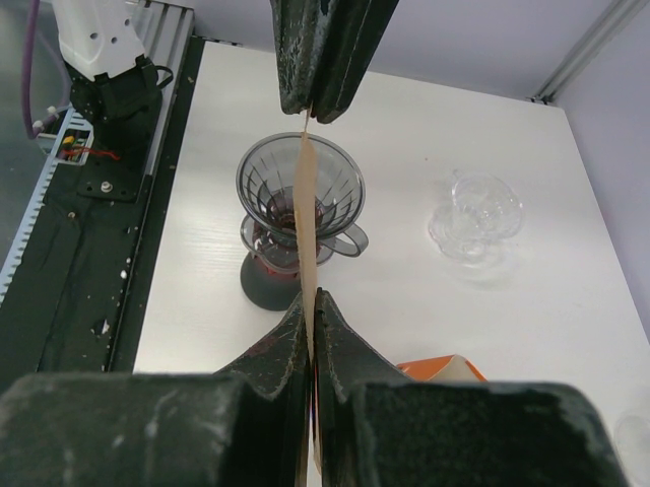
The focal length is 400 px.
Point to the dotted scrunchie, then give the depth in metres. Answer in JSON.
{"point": null, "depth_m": null}
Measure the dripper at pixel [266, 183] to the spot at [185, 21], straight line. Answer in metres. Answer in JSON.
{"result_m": 0.504}
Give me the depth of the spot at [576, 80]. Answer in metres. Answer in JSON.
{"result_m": 0.783}
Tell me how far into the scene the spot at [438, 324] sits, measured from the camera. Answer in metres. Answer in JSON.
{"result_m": 0.525}
